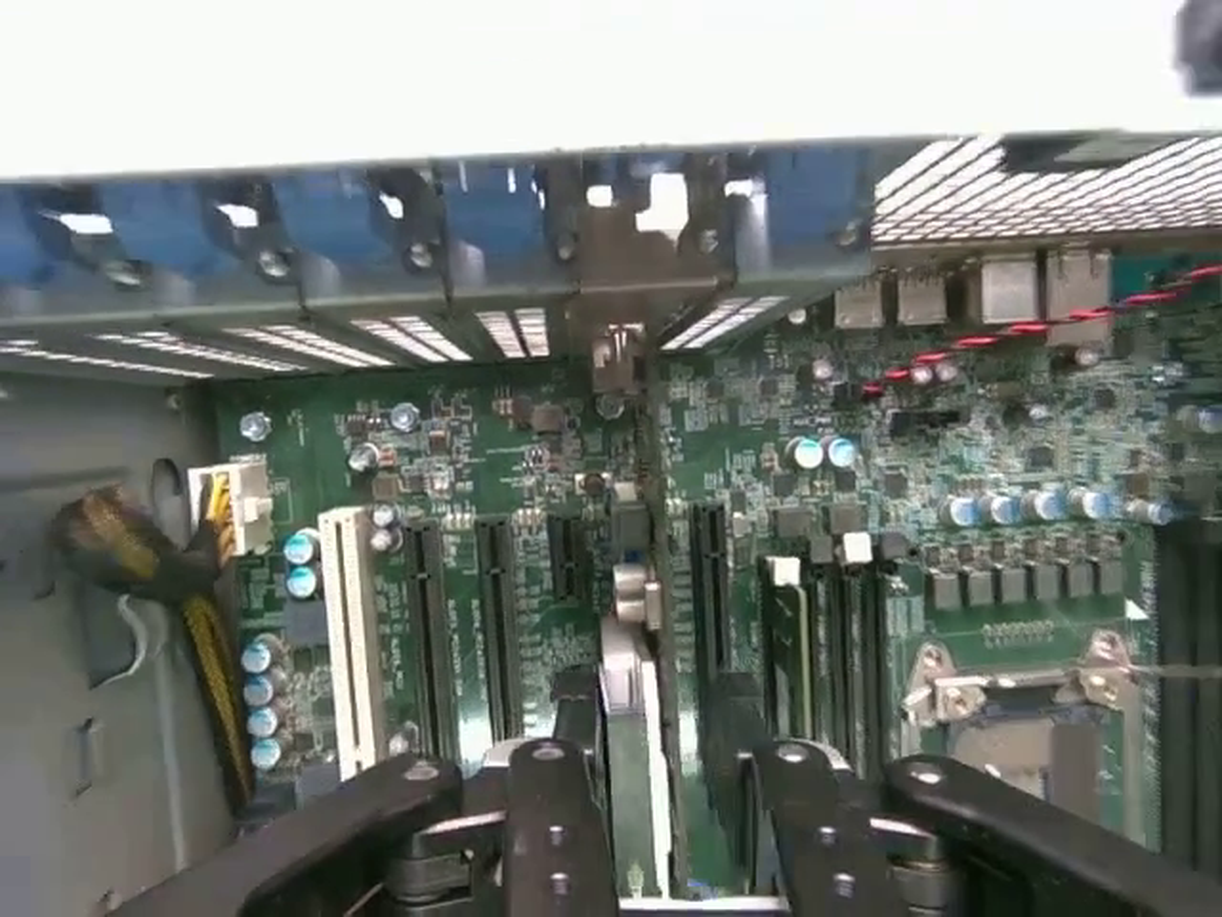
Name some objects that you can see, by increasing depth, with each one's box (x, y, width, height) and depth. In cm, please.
- black cable bundle: [50, 476, 204, 340]; 14.6 cm
- red cable: [863, 264, 359, 133]; 22.4 cm
- green circuit board: [214, 292, 1008, 602]; 22.5 cm

